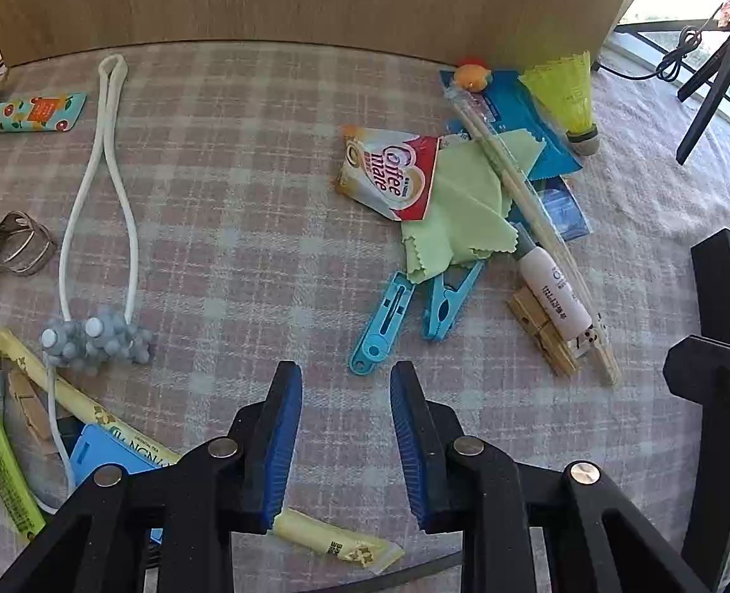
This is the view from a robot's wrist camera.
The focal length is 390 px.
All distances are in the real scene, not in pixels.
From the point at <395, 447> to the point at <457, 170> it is 15.6cm.
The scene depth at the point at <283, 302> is 19.6cm.
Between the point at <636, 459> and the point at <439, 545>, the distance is 14.9cm.
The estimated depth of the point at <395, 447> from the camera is 18.5cm.
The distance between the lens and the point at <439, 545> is 17.4cm.
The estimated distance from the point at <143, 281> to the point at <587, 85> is 32.3cm.
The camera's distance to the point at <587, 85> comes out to 22.0cm.
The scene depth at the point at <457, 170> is 21.3cm.
